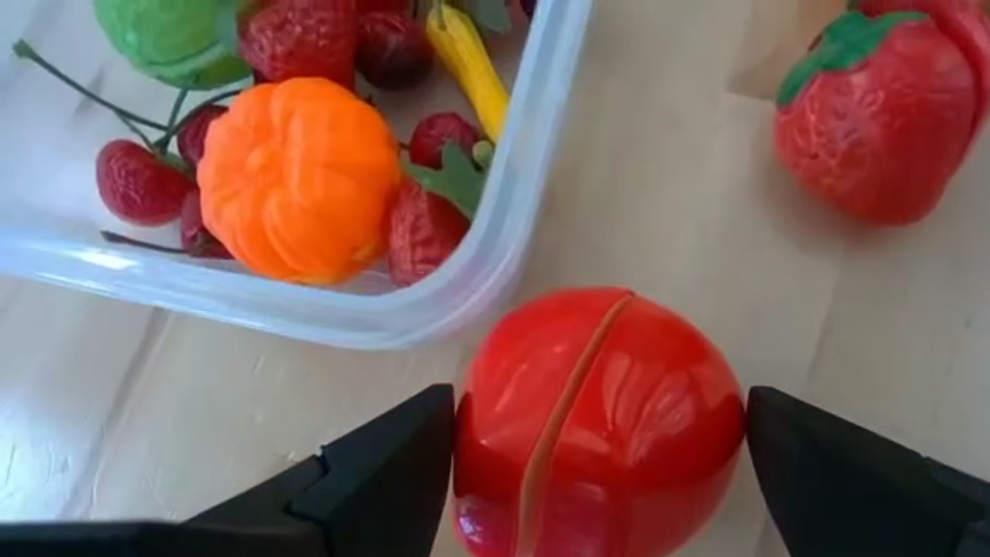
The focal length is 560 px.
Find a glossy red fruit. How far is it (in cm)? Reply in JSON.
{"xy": [602, 416], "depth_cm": 9.5}
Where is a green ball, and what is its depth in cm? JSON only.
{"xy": [161, 31], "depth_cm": 14.5}
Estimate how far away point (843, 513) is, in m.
0.076
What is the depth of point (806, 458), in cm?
8.5
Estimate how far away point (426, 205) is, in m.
0.128
